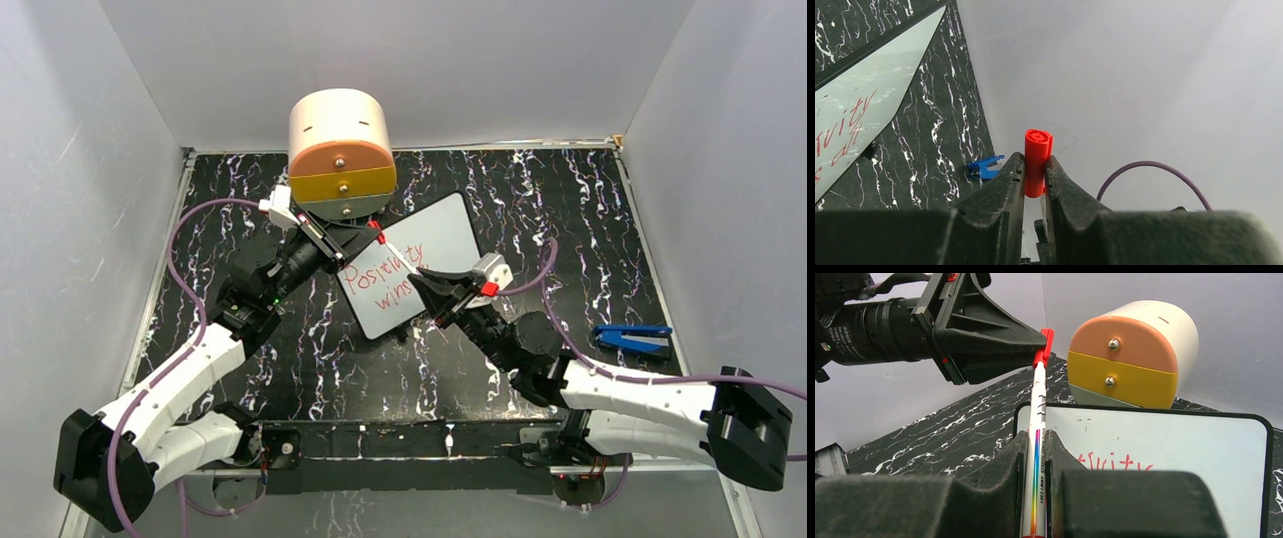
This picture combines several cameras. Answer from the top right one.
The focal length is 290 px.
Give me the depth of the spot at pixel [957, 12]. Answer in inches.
29.9 in.
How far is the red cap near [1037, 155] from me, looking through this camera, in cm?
13.3 cm.
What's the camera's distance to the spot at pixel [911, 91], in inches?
20.1 in.
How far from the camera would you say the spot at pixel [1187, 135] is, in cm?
70.3 cm.
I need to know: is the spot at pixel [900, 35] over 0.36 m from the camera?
No.
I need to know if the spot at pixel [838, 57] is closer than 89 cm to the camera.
Yes.
